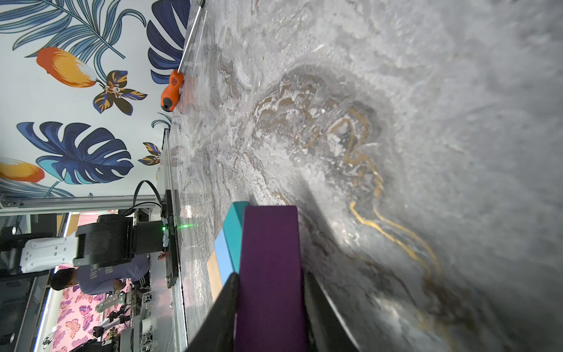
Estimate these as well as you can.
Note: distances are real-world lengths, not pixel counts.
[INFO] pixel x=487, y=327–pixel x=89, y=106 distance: 69.7 cm
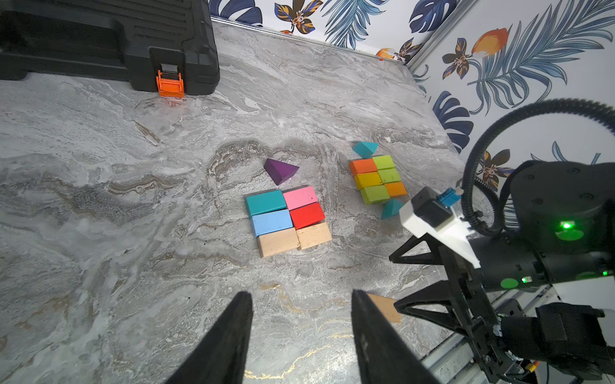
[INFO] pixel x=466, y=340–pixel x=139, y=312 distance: 51.9 cm
